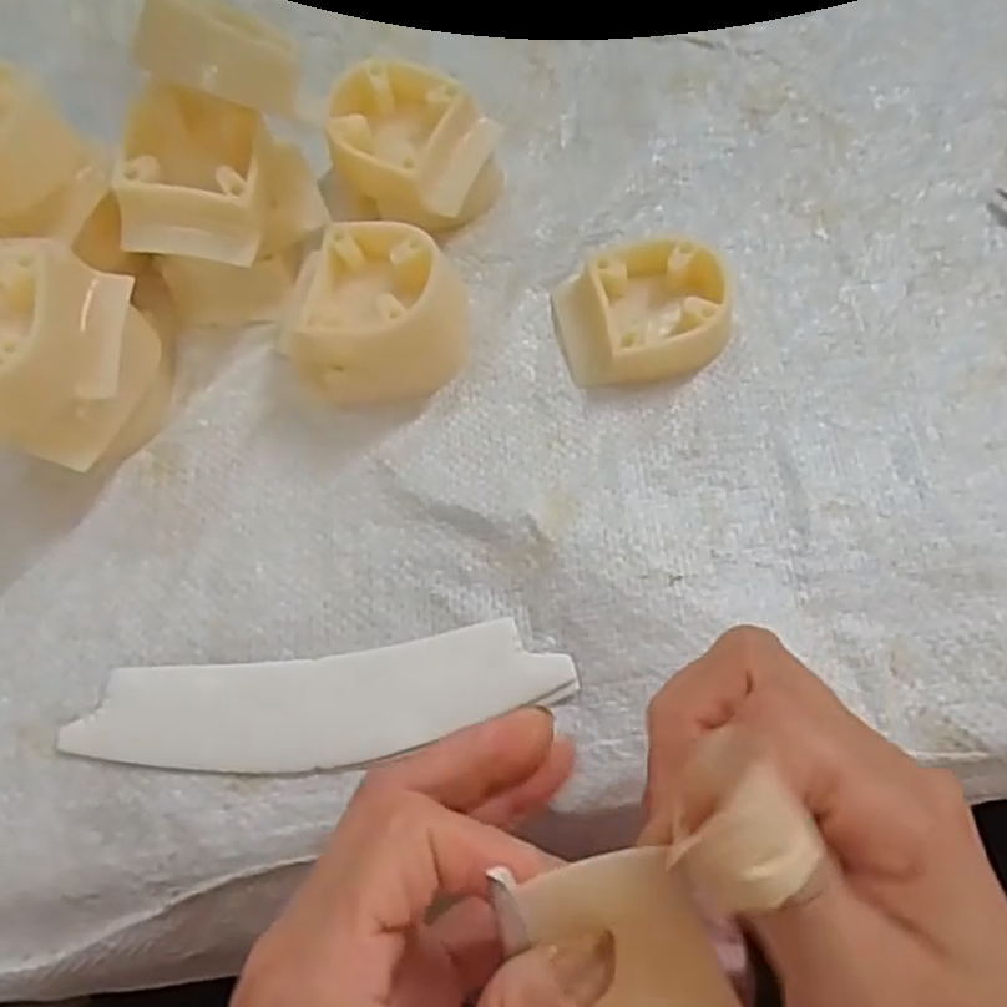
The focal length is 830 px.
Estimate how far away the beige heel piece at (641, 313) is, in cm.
30.5
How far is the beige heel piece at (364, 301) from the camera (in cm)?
29.4
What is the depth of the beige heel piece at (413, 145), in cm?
32.4
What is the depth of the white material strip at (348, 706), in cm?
26.3
